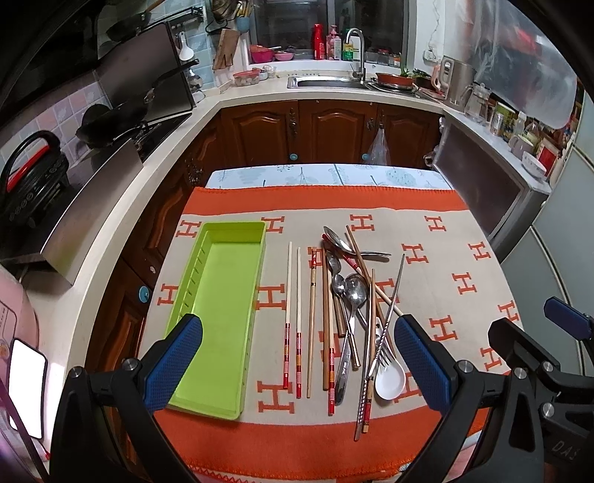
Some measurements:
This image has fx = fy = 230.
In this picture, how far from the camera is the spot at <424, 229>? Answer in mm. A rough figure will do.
Roughly 415 millimeters.

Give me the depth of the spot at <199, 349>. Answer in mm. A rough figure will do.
Roughly 287 millimeters.

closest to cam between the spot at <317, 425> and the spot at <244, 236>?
The spot at <317, 425>.

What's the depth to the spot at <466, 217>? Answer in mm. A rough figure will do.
Roughly 427 millimeters.

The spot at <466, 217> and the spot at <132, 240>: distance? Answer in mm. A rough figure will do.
Roughly 749 millimeters.

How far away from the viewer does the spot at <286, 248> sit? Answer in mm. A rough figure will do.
Roughly 398 millimeters.

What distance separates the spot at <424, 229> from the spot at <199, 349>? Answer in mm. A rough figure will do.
Roughly 461 millimeters.

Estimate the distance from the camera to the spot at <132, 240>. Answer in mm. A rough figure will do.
Roughly 394 millimeters.

